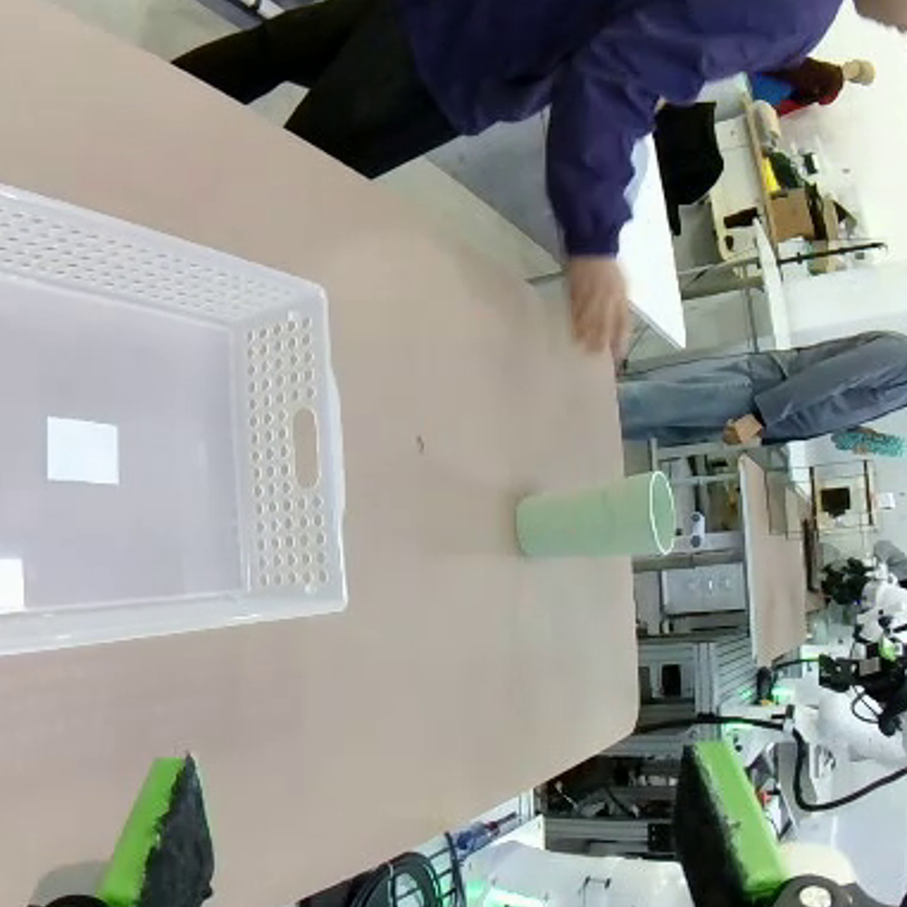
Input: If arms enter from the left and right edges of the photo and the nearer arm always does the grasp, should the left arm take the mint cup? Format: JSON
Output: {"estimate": "no"}
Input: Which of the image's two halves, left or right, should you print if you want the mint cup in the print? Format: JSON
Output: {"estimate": "right"}
